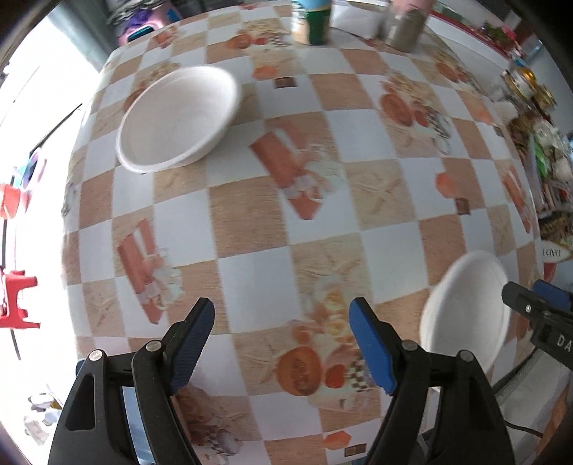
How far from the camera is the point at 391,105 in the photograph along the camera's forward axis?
19.7 cm

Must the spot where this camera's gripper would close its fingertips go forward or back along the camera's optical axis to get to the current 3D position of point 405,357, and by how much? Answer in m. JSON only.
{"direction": "back", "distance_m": 0.067}

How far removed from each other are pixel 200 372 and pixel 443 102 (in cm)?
43.9

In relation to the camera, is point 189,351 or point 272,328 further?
point 272,328

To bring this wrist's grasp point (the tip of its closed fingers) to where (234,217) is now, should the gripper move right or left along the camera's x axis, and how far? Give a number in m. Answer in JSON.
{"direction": "left", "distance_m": 0.041}

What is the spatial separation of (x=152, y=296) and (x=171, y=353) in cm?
13.9

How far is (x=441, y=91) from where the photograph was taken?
0.20 m

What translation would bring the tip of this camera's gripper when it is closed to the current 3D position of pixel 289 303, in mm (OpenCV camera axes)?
(6, 14, 46)

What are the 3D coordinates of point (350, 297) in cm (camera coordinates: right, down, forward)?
(5.7, 4.5, 17.6)

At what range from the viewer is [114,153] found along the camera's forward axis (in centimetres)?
19.3

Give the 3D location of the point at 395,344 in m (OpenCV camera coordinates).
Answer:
(0.044, 0.038, 0.071)

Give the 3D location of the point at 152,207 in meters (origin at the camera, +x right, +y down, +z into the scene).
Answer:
(-0.127, -0.035, 0.187)

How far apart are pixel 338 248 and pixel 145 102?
242 mm

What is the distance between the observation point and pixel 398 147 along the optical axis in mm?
191

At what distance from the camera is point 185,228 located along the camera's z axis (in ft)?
0.60

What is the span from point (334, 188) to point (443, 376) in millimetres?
165

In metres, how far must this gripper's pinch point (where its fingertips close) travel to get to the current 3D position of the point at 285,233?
0.07

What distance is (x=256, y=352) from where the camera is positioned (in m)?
0.17

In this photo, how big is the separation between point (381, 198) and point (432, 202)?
6.2 centimetres

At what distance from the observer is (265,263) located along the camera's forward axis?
181 millimetres

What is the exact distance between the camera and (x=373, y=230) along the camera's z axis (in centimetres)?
18.2

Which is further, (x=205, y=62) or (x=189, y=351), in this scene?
(x=205, y=62)

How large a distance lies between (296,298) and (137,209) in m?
0.18

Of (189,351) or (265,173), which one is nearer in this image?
(189,351)

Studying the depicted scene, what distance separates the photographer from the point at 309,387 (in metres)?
0.17
